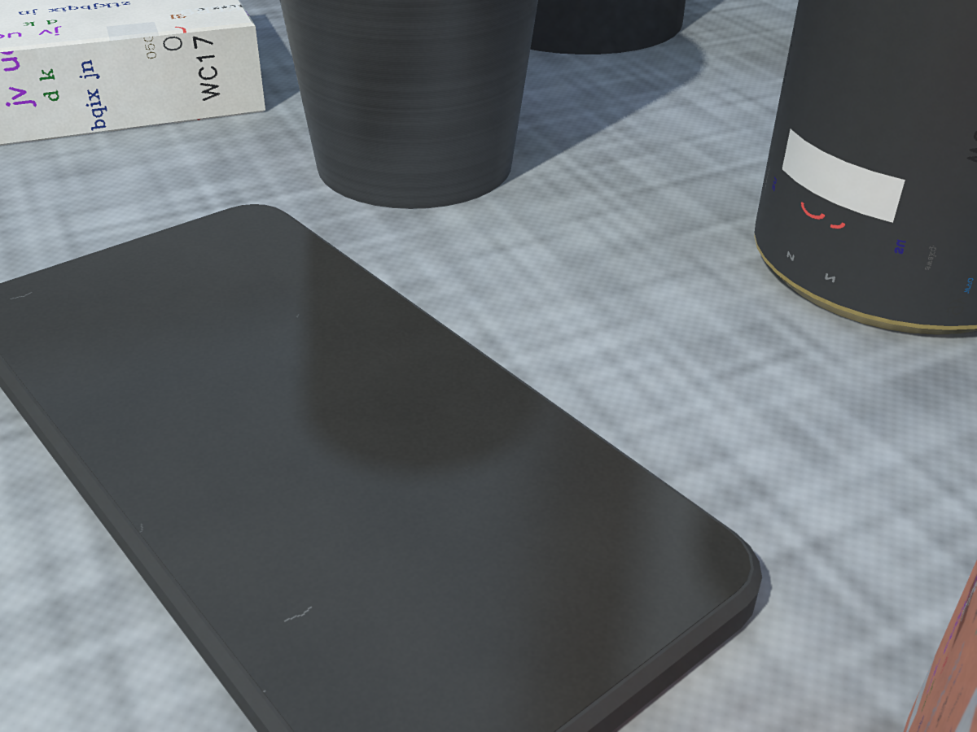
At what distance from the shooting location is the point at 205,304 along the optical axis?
21.0 cm

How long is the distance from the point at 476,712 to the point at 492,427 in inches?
2.28

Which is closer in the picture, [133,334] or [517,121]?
[133,334]

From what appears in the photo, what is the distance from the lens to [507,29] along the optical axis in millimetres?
241

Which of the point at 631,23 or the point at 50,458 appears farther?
the point at 631,23

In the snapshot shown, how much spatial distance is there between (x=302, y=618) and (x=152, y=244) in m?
0.115

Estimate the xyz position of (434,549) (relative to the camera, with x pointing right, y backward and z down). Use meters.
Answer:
(-0.008, -0.157, 0.028)

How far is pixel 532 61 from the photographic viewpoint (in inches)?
13.71

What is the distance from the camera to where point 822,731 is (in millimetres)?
142

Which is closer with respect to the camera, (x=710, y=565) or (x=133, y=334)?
(x=710, y=565)

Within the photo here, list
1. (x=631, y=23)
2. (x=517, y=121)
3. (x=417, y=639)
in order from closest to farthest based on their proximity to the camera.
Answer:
(x=417, y=639) → (x=517, y=121) → (x=631, y=23)

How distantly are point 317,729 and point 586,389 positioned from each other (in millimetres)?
92

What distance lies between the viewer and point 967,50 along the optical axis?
0.596 ft

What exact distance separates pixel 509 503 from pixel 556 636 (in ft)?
0.089

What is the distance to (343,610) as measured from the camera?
0.147 metres

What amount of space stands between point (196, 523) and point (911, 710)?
0.108m

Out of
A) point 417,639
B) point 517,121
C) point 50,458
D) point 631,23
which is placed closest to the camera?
point 417,639

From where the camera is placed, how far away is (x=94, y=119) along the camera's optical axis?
0.293 m

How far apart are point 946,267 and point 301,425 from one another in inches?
5.16

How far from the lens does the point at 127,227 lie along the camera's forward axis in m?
0.252

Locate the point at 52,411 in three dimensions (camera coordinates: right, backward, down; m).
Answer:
(-0.077, -0.182, 0.008)

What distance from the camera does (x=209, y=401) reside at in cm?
18.5

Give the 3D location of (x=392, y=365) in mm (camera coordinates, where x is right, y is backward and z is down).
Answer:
(-18, -195, 0)
